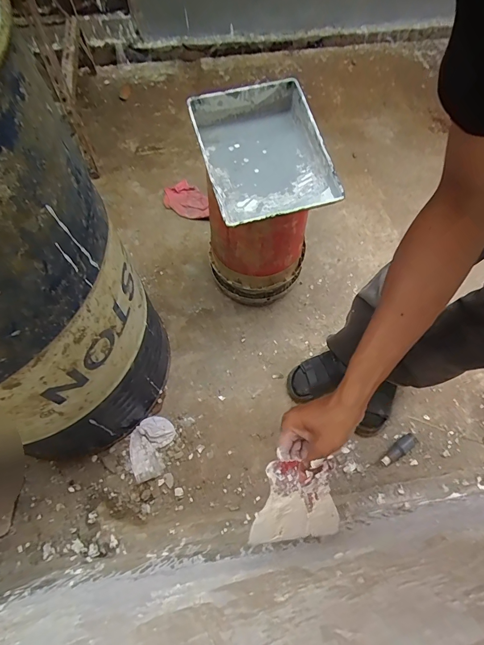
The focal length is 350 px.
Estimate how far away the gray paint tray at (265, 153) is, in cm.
82.0
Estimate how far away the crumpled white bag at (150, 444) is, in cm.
99.9
